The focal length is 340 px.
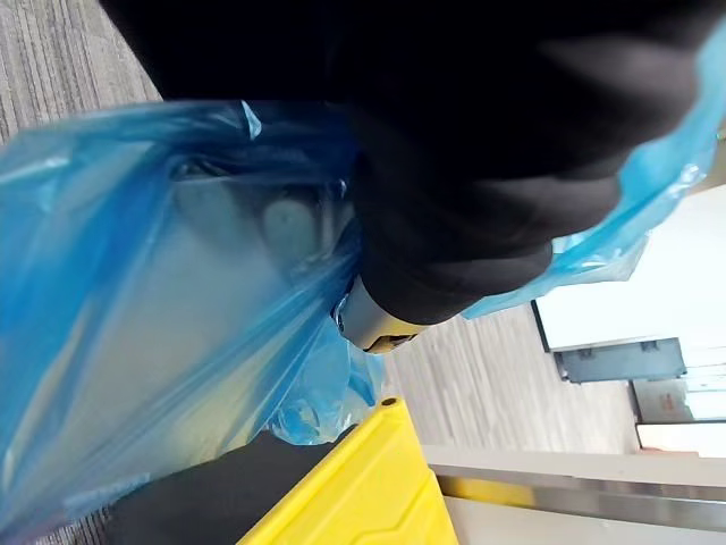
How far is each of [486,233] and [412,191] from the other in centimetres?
1.7

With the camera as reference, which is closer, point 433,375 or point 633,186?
point 633,186

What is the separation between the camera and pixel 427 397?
1.075 meters

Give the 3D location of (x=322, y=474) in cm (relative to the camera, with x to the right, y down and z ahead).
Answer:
(-4.9, 19.6, 35.3)

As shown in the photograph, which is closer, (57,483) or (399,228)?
(399,228)

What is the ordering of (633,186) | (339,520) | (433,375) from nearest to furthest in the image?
(633,186), (339,520), (433,375)

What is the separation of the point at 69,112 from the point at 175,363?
709mm

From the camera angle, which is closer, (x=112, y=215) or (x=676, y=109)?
(x=676, y=109)

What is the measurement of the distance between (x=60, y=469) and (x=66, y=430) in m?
0.015

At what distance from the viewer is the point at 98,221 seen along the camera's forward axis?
4.69 inches

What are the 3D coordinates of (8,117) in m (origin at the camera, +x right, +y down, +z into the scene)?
(-0.551, -0.253, 0.513)

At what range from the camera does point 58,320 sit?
10.8 centimetres

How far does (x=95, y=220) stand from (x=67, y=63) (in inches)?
28.49

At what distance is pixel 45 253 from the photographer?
12.0cm

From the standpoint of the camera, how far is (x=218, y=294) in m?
0.118

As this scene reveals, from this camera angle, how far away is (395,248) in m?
0.080

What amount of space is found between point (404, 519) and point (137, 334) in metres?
0.385

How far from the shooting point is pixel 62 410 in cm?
10.8

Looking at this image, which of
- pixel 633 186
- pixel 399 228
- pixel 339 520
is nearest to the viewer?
pixel 399 228

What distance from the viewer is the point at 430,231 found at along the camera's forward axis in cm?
7.1

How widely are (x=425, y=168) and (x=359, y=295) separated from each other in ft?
0.140

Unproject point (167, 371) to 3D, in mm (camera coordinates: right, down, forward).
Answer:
(-68, 30, 116)

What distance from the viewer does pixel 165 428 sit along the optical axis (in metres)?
0.120
